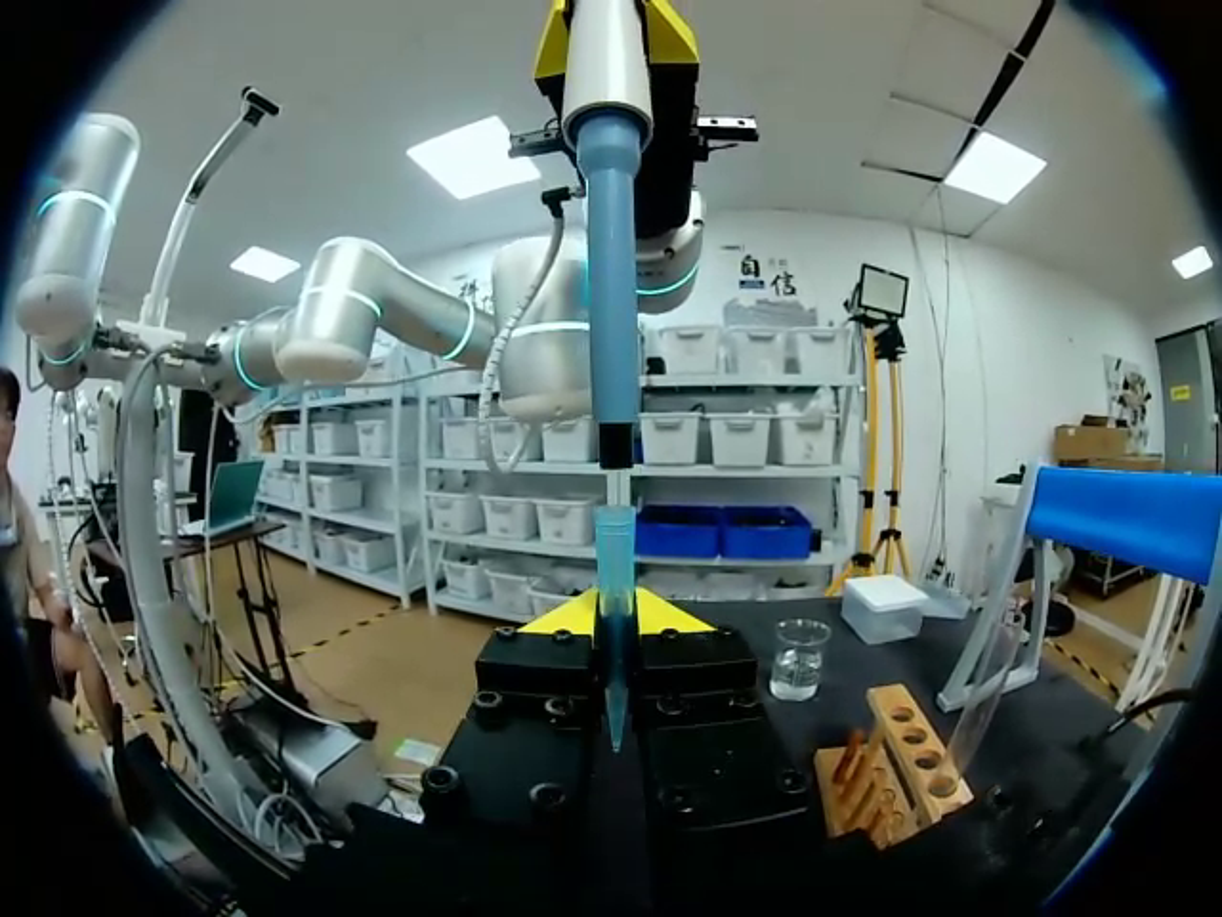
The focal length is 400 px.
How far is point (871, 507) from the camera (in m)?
1.53
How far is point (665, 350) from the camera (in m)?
1.85
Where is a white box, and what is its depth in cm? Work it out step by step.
Pixel: (739, 434)
Edges: (738, 415), (738, 465)
Size in pixels = 465 - 415 = 50 px
Real size ≈ 22.1 cm
Distance from the camera = focal length * real size / size in pixels = 400 * 22.1 / 50 = 176.8 cm
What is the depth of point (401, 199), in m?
2.04
